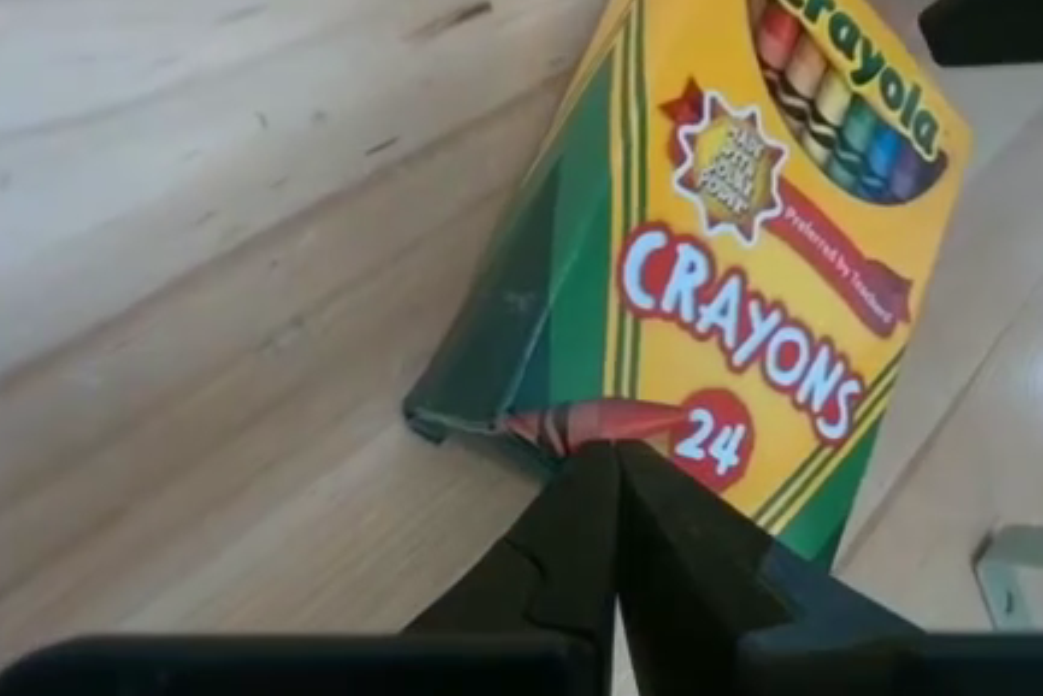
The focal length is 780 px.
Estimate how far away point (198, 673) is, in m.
0.035
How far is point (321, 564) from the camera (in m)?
0.100
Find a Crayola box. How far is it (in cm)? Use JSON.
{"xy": [697, 292], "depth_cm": 10.6}
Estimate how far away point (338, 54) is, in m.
0.104
